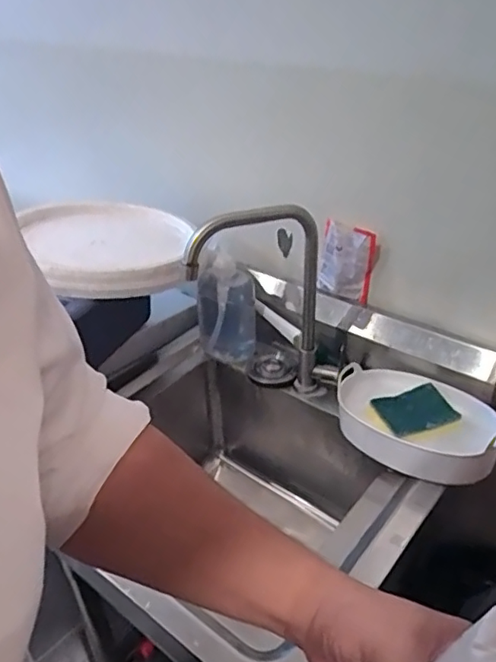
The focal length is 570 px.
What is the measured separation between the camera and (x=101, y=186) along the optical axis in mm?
1122

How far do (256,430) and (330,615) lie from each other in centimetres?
68.6

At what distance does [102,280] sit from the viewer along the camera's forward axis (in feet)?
2.37

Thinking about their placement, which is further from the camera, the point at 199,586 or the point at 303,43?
the point at 303,43

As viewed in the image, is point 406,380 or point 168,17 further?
point 168,17

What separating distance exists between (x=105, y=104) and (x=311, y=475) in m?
0.77

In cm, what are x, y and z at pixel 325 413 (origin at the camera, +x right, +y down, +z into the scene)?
(11.5, 12.3, 83.9)

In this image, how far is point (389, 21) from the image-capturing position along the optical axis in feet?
1.56

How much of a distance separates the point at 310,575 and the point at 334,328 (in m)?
0.53

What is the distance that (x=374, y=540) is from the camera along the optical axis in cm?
63.4

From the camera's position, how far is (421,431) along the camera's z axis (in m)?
0.70

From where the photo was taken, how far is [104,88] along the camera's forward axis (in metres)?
1.05

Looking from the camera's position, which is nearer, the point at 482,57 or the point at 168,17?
the point at 482,57

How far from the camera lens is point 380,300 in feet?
2.80

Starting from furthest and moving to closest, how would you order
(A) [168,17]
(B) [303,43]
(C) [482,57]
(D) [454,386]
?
1. (A) [168,17]
2. (D) [454,386]
3. (B) [303,43]
4. (C) [482,57]

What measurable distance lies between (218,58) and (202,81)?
4.7cm

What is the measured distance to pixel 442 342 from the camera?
75.6 centimetres

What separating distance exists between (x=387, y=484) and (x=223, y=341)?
14.22 inches

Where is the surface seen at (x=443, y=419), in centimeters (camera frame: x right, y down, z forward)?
(24.7, 11.2, 71.2)

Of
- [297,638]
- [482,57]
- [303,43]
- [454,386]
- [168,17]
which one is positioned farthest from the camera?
[168,17]

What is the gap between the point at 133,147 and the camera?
3.459 feet

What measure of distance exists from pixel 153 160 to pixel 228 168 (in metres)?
0.20

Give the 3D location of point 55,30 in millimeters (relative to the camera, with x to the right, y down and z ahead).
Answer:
(-363, -566, 1077)
